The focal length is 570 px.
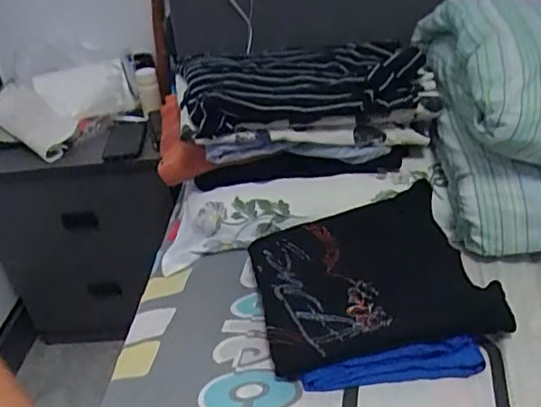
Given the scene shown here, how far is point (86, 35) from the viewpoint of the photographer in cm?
135.8

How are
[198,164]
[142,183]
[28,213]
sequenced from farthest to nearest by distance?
1. [28,213]
2. [142,183]
3. [198,164]

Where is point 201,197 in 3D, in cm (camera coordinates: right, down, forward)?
(-11.6, -1.0, 94.6)

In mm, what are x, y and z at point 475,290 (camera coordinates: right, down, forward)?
(254, 107, 704)

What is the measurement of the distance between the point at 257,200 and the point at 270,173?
53 millimetres

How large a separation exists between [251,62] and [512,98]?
426 mm

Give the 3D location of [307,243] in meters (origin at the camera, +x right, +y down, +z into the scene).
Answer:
(0.052, 0.057, 0.807)

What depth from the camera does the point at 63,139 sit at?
4.122 ft

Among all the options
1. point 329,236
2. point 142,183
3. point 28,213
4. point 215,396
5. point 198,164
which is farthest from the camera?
point 28,213

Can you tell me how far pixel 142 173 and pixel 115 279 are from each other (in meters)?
0.340

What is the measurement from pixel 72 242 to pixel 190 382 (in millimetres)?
756

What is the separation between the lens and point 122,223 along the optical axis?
50.35 inches

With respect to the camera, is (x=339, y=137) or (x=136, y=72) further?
(x=136, y=72)

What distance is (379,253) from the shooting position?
76.3cm

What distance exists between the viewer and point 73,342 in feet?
4.846

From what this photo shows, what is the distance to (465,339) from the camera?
67.0 centimetres

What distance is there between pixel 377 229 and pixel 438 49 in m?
0.358

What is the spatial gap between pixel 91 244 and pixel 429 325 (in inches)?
35.63

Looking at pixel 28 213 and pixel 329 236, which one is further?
pixel 28 213

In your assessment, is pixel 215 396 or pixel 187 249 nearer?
pixel 215 396

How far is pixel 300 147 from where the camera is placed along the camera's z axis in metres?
0.897

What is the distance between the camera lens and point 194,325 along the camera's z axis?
786 mm

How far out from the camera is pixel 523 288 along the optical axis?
0.758 m
